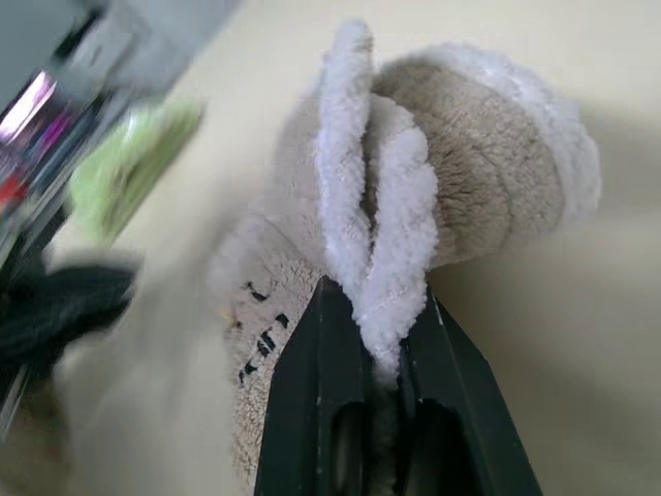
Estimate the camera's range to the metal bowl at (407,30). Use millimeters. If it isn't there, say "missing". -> missing
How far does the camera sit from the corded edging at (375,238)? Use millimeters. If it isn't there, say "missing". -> 67 millimetres.
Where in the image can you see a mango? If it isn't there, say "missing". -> missing
